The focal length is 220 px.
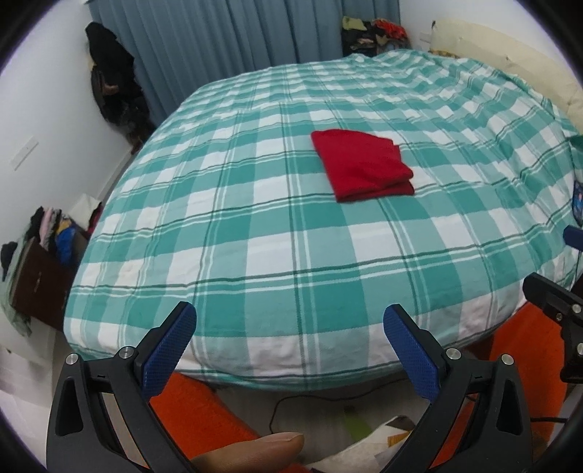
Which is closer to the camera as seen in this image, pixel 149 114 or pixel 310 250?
pixel 310 250

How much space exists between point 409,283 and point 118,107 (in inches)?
105.85

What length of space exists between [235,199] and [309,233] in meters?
0.195

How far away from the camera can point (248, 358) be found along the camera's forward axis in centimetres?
29.9

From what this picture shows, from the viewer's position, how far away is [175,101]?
6.489ft

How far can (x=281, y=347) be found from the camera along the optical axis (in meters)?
0.295

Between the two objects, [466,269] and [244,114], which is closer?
[466,269]

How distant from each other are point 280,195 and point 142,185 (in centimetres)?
49.2

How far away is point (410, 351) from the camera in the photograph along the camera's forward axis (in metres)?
0.079

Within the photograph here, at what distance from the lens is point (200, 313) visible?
32.7 cm

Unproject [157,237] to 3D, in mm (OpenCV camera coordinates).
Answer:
(-313, -8, 471)

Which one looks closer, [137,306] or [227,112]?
[137,306]

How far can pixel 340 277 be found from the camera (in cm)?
32.7

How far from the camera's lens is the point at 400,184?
41.7 centimetres

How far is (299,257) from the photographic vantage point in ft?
1.180

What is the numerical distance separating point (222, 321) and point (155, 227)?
33.6cm

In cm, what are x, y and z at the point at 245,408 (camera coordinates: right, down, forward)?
(-15.8, 59.9, 62.9)

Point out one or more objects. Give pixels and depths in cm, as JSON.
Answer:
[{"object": "red garment", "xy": [362, 166], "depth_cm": 43.4}]
